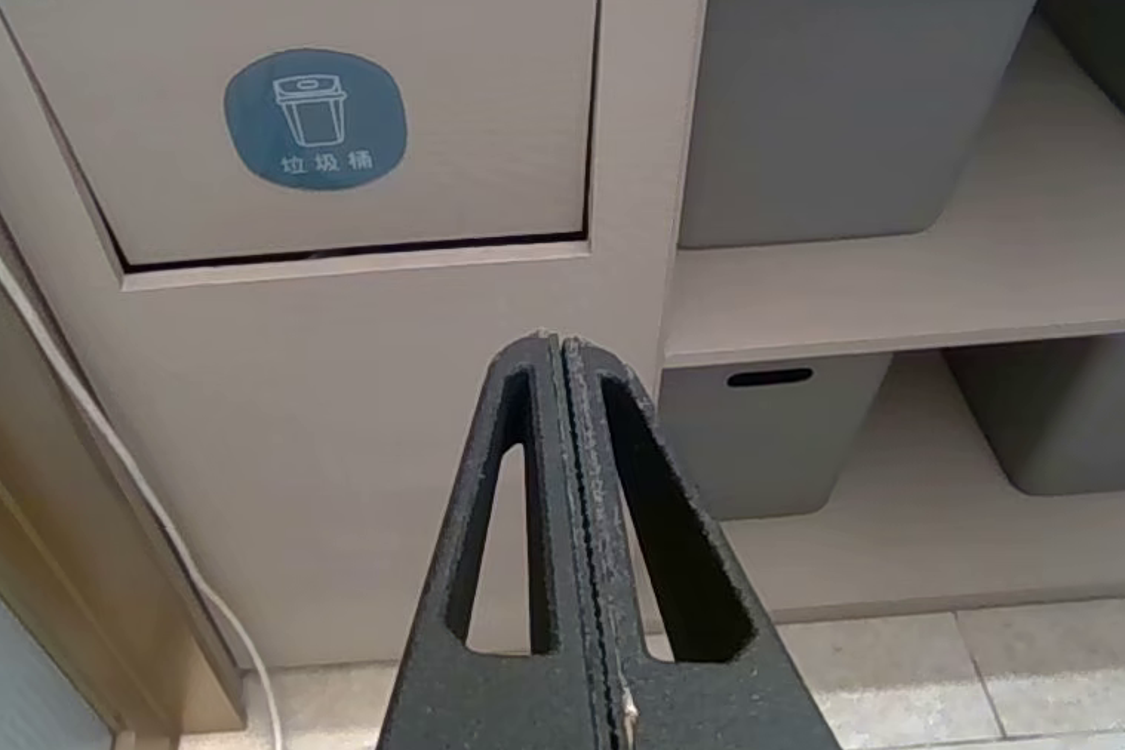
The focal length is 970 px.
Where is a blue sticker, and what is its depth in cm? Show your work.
Position in the image: (313, 103)
Edge pixels: (226, 120), (405, 120)
Apparent size = 405 - 226 = 179 px
Real size ~ 9.9 cm
Distance = focal length * real size / apparent size = 970 * 9.9 / 179 = 53.6 cm
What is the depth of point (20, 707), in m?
0.712
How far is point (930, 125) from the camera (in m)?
0.688
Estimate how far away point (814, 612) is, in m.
1.026
